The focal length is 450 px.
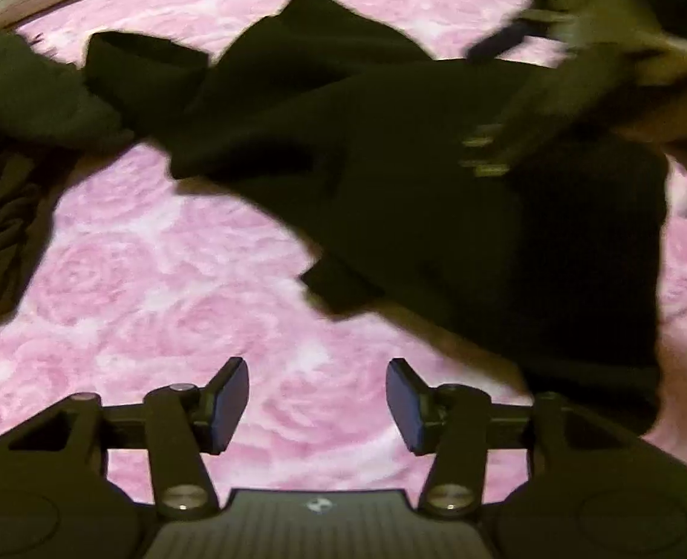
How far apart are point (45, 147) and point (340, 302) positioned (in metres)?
0.306

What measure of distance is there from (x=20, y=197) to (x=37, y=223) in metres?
0.030

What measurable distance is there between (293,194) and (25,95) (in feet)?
0.876

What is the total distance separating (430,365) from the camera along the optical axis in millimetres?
325

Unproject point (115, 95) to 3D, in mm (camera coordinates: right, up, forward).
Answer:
(-234, 187, 393)

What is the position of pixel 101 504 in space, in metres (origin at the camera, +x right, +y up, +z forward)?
(-0.036, -0.034, 0.055)

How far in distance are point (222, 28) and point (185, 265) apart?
34.1cm

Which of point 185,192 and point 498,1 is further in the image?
point 498,1

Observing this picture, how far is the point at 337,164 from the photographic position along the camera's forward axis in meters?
0.365

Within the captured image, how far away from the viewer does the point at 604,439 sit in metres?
0.077

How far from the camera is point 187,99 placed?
41.6 cm

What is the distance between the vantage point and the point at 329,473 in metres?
0.290

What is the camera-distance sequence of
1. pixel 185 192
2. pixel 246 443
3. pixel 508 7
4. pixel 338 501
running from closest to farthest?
1. pixel 338 501
2. pixel 246 443
3. pixel 185 192
4. pixel 508 7

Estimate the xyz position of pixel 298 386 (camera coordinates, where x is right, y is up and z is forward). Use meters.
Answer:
(-0.032, -0.077, 0.318)

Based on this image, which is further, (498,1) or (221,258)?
(498,1)

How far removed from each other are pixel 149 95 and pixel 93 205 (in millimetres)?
128

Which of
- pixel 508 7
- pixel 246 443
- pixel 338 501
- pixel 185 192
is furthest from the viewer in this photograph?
pixel 508 7

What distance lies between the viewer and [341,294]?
0.345 metres

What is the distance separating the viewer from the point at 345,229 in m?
0.353

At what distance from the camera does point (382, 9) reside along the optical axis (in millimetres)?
533

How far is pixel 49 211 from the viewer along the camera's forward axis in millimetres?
364

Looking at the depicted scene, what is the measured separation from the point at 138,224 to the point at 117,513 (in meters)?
0.361

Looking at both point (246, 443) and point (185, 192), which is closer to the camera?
point (246, 443)
